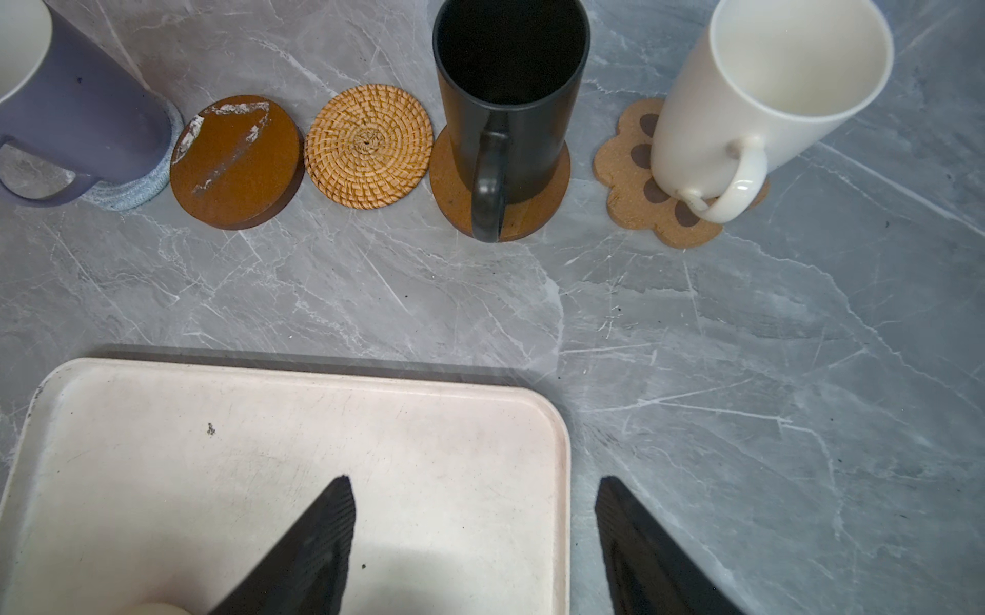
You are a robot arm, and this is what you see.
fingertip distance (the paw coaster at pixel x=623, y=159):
256 mm
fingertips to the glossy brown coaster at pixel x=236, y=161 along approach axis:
234 mm
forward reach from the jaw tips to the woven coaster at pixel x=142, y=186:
231 mm
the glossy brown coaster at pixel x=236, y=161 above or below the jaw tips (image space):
Above
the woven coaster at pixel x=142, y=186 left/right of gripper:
Left
